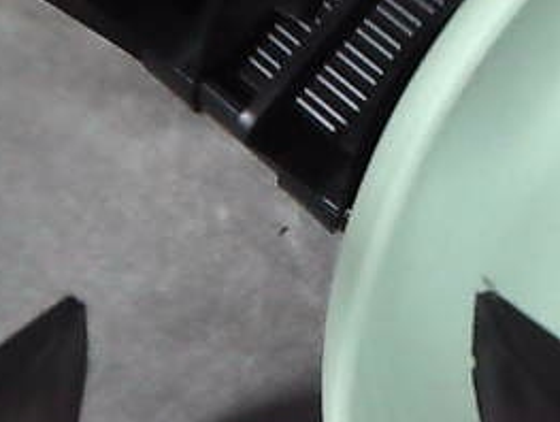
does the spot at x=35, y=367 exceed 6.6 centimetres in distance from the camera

Yes.

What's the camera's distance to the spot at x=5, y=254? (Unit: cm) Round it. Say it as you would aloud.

Thirty-two centimetres.

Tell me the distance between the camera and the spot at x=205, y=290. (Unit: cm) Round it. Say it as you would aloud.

Thirty-one centimetres.

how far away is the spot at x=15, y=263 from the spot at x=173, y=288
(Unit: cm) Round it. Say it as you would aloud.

Five centimetres.

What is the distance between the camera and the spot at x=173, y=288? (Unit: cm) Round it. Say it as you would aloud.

Thirty-one centimetres.

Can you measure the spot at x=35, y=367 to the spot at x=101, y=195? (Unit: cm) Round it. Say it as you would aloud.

Twenty-one centimetres.

